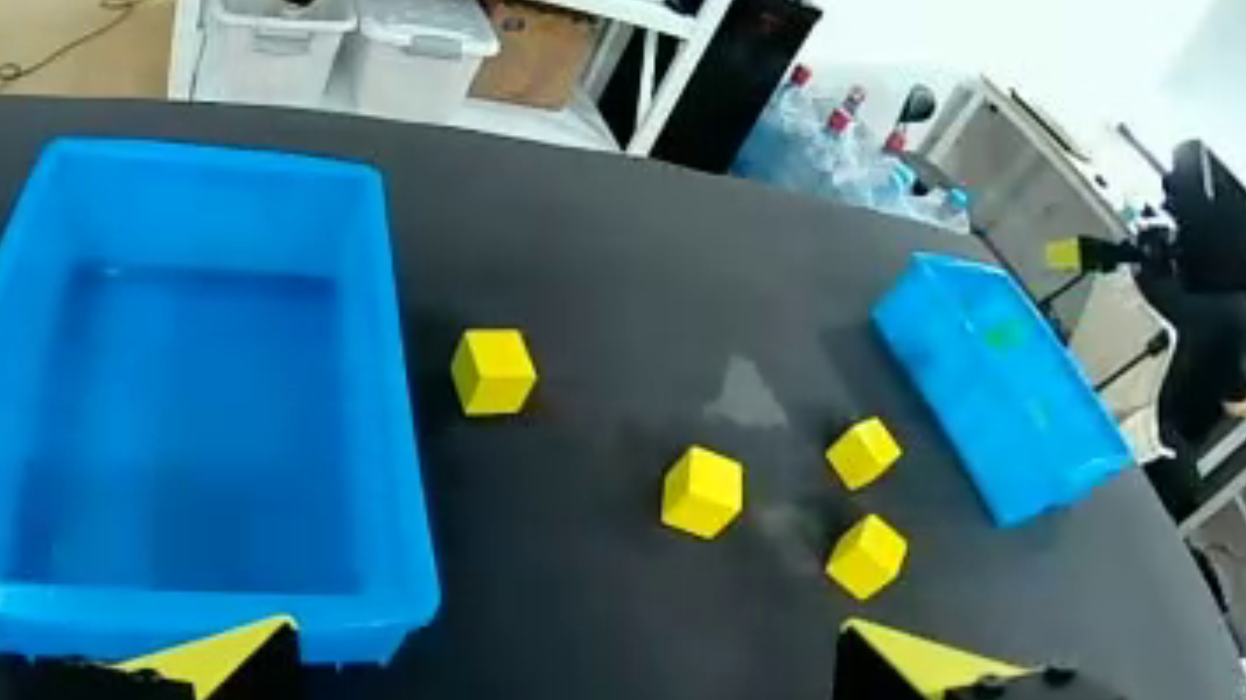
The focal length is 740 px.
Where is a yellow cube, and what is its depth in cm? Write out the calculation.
Position in the image: (708, 477)
Endpoints: (689, 533), (716, 453)
Apparent size = √((716 − 689)² + (533 − 453)²) = 84 px
True size ≈ 4.2 cm
Distance from the camera = focal length × true size / apparent size = 740 × 4.2 / 84 = 37.0 cm
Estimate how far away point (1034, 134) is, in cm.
205.9
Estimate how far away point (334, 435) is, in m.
0.32
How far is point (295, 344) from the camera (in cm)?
34.2
